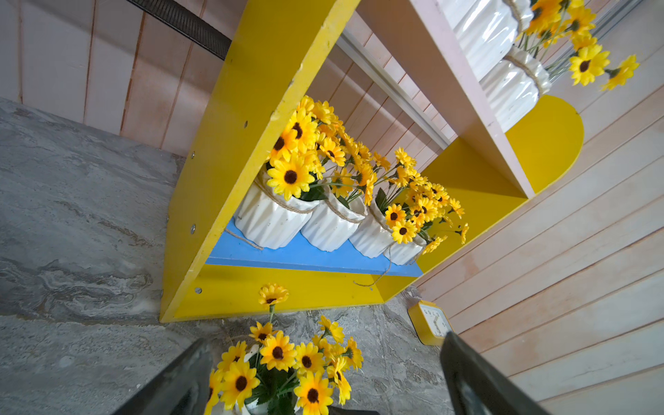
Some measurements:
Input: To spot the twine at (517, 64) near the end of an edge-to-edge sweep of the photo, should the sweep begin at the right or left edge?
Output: Left.
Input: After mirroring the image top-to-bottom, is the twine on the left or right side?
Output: Right.
